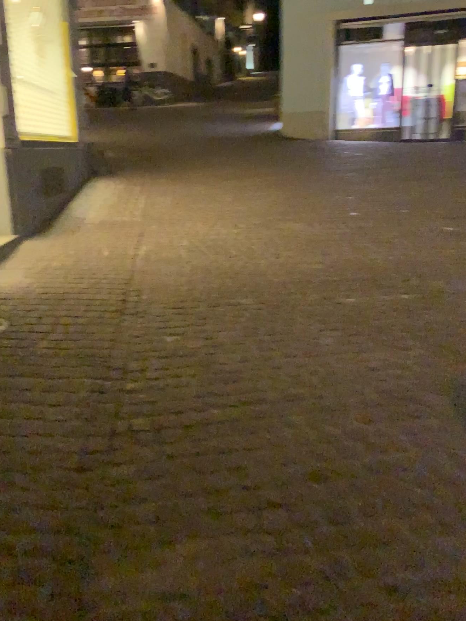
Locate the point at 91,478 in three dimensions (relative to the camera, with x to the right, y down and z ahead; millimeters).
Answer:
(-517, 613, 2067)

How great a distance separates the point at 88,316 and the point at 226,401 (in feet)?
4.23

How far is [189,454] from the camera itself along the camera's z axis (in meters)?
2.20

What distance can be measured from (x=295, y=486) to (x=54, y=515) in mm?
830

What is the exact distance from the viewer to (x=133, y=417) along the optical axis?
2.45 m

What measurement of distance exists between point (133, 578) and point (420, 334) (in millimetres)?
2114

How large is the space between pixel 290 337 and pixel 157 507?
4.79ft

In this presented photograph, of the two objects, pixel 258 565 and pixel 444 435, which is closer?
pixel 258 565

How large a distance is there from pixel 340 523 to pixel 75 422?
1.18 meters

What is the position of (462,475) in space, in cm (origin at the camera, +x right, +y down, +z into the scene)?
(83, 60, 204)

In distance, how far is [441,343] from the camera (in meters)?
3.06

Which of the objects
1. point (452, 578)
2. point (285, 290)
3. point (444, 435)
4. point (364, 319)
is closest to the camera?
point (452, 578)

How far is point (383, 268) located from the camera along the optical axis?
4.22 meters

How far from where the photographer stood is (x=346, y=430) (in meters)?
2.32

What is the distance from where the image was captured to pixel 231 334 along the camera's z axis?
3217mm

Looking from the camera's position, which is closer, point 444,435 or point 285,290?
point 444,435

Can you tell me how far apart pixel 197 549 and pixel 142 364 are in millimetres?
1297

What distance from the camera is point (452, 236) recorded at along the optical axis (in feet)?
16.3

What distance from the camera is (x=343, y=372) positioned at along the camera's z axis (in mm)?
2777

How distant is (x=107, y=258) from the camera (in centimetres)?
454

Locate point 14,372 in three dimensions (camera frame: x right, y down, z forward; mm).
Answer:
(-1069, 302, 2760)

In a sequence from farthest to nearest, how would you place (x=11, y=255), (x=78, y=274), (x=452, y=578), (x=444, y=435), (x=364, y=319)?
(x=11, y=255) → (x=78, y=274) → (x=364, y=319) → (x=444, y=435) → (x=452, y=578)
